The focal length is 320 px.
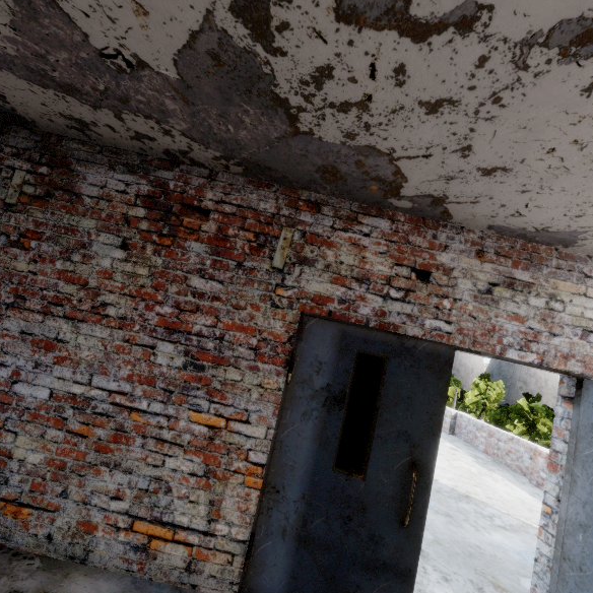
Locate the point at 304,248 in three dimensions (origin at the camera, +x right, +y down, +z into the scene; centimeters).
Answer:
(6, -40, 270)

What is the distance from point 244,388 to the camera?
8.34 ft

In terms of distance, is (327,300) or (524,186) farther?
(327,300)

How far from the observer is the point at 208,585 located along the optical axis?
92.3 inches

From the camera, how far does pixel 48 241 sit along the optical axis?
269cm

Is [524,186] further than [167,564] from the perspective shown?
No

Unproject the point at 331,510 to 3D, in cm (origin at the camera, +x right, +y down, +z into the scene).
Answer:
(26, 157, 233)

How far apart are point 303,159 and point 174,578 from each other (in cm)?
320

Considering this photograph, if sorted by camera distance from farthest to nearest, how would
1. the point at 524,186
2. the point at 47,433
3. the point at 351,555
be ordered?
the point at 47,433, the point at 351,555, the point at 524,186

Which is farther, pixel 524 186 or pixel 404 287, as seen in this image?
pixel 404 287

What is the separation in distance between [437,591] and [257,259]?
3.44m

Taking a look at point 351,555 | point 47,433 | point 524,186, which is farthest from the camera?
point 47,433

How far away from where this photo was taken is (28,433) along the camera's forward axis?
2479mm

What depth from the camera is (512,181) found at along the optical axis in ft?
6.61

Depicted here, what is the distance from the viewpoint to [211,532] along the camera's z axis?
7.85 feet

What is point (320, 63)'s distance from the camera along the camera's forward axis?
1518mm

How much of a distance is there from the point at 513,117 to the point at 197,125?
6.01 feet

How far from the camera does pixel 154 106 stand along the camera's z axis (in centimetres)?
212

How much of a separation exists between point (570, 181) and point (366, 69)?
54.4 inches

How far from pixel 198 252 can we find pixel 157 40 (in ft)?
4.57

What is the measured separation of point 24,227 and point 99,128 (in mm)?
1023

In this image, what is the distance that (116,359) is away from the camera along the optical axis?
2.56 m

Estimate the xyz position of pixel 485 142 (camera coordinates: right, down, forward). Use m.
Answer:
(1.01, -0.82, 1.75)
